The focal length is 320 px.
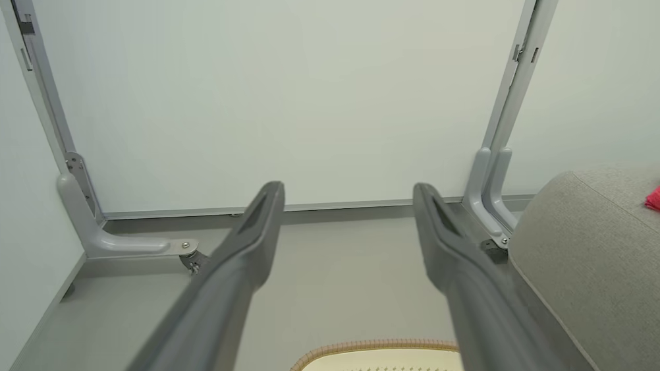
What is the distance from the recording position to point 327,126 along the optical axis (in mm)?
736

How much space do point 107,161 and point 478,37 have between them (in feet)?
2.78

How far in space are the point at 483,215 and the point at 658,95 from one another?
2.036 ft

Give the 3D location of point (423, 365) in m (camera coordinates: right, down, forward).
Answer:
(0.136, 0.260, 0.466)

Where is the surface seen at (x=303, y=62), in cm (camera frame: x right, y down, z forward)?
(-5.3, -25.2, 65.3)

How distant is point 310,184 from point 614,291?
1.990 ft

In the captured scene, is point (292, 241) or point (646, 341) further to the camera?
point (292, 241)

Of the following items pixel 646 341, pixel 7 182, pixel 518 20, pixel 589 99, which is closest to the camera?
pixel 646 341

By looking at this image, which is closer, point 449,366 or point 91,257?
point 449,366

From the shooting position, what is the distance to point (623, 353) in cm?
42.2

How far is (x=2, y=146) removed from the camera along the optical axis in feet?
1.44

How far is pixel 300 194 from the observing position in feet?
2.69

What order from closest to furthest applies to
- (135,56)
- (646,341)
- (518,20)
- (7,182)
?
(646,341) → (7,182) → (135,56) → (518,20)

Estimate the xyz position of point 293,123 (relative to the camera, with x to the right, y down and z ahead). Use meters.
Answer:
(-0.081, -0.138, 0.718)

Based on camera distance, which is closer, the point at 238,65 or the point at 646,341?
the point at 646,341

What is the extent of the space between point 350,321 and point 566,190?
0.47 meters

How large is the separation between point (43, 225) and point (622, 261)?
2.906ft

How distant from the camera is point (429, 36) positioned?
669 millimetres

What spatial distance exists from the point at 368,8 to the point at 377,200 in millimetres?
467

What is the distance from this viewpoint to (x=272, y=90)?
2.207 ft

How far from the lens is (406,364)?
1.528ft

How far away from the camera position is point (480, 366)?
0.200 ft

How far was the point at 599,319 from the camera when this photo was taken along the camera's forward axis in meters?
0.46
